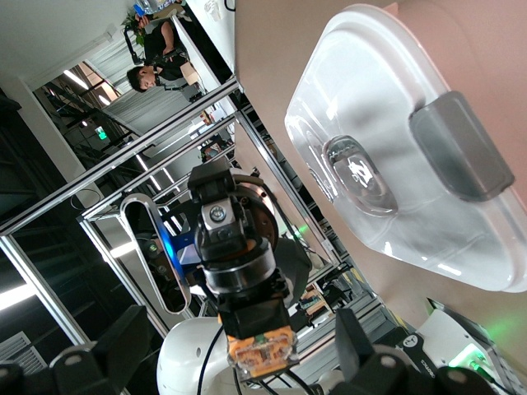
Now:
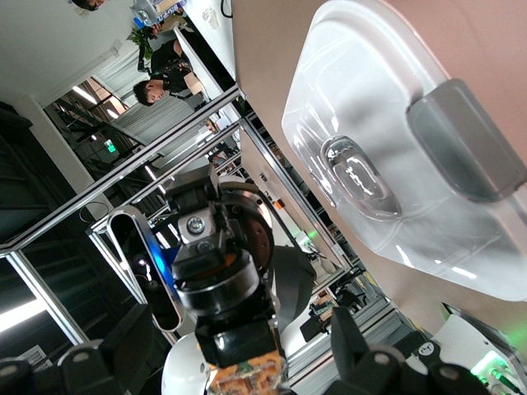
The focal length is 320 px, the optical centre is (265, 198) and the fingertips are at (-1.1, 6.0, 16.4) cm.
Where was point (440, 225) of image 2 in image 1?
[432, 221]
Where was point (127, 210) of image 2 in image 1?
[139, 197]
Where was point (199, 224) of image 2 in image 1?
[220, 212]
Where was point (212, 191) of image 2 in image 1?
[231, 183]
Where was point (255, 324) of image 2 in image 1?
[272, 302]
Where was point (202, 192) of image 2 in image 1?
[223, 184]
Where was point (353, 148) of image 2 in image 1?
[355, 147]
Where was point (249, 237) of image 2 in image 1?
[256, 227]
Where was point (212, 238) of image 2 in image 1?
[232, 225]
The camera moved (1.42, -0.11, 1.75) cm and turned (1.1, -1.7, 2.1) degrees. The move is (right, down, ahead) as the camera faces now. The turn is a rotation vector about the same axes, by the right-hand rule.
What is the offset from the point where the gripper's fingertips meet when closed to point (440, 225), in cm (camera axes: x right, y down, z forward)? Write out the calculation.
Same point in image 1: (432, 221)
Lens distortion: small
Without the rotation = (432, 221) rotated by (-1.1, 1.7, -2.1) degrees = (445, 221)
Parallax in x = 445 − 440 = 5 px, too small to triangulate
Depth by eye ≈ 22.6 cm
Right of the camera = (x − centre x) × depth / focal length = (440 − 265) × 22.6 / 320 = 12.4 cm
Down from the camera = (y − centre y) × depth / focal length = (225 − 198) × 22.6 / 320 = 1.9 cm
From the fingertips = (right, down, depth) − fingertips = (12.4, 1.9, 22.6) − (-1.1, 6.0, 16.4) = (13.5, -4.1, 6.2) cm
Between the fingers? no
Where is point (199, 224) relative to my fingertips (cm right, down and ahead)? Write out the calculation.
Same point in image 1: (220, 212)
Lens distortion: small
Without the rotation = (220, 212) rotated by (-1.1, 1.7, -2.1) degrees = (230, 220)
Parallax in x = 230 − 199 = 31 px
Pixels from centre = 230 − 265 = -35 px
Depth = (focal length × move right − pixels from centre × move ahead) / parallax = (320 × 1.42 − (-35) × 1.75) / 31 = (454.4 − (-61.25)) / 31 = 515.65 / 31 = 16.6 cm
Right of the camera = (x − centre x) × depth / focal length = (199 − 265) × 16.6 / 320 = -3.4 cm
Down from the camera = (y − centre y) × depth / focal length = (224 − 198) × 16.6 / 320 = 1.3 cm
From the fingertips = (right, down, depth) − fingertips = (-3.4, 1.3, 16.6) − (-1.1, 6.0, 16.4) = (-2.3, -4.7, 0.2) cm
Between the fingers? no
